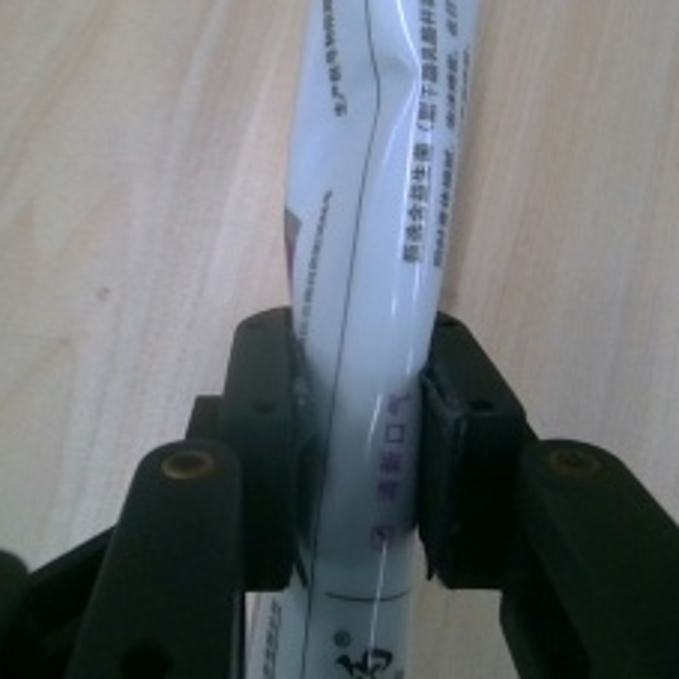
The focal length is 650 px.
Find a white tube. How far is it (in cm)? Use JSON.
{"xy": [375, 151], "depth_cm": 8.7}
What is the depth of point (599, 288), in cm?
16.8
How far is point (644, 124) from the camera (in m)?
0.176
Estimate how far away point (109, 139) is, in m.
0.173
